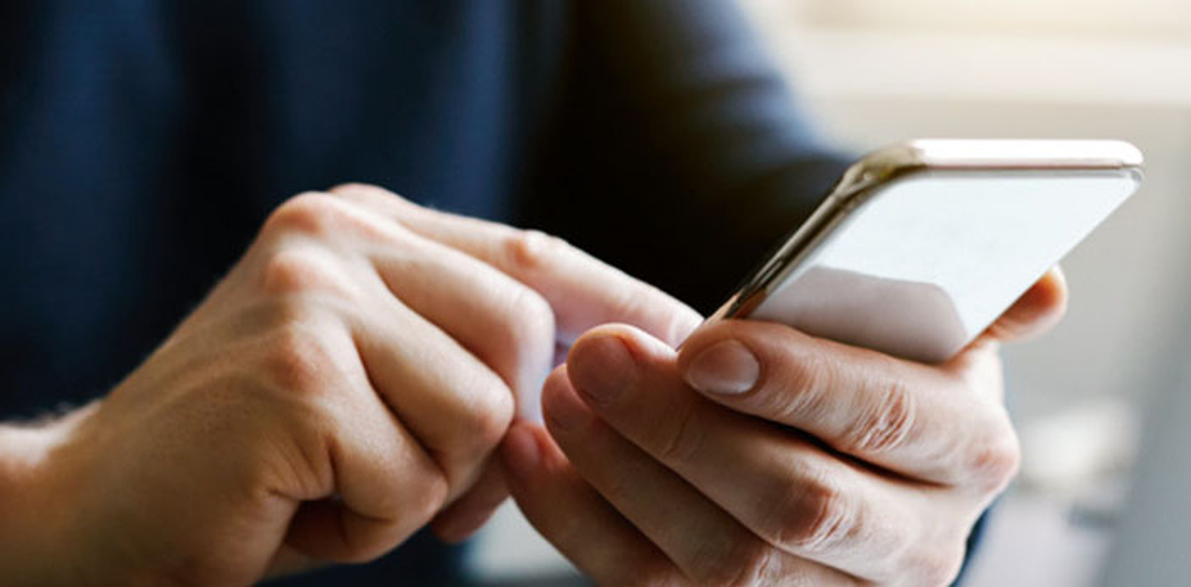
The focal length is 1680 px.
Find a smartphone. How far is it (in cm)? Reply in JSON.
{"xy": [936, 241], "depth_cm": 34.8}
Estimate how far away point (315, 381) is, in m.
0.39
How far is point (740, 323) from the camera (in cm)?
36.6
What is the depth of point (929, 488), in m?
0.41
